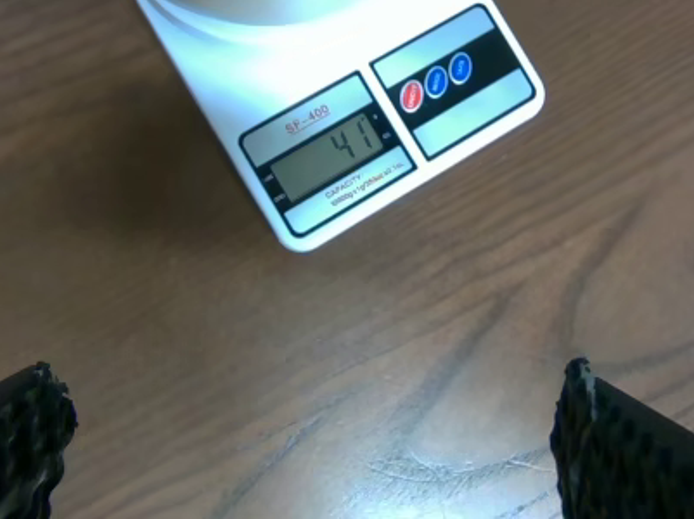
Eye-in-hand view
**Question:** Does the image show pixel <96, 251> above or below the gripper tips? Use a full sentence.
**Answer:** Pixel <96, 251> appears above the gripper tips in the image.

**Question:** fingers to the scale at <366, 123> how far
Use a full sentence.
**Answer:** The gap from the gripper tips to the scale at <366, 123> is around 19.2 cm.

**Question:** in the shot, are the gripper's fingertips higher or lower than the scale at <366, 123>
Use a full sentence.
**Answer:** In the shot, the gripper's fingertips appear lower than the scale at <366, 123>.

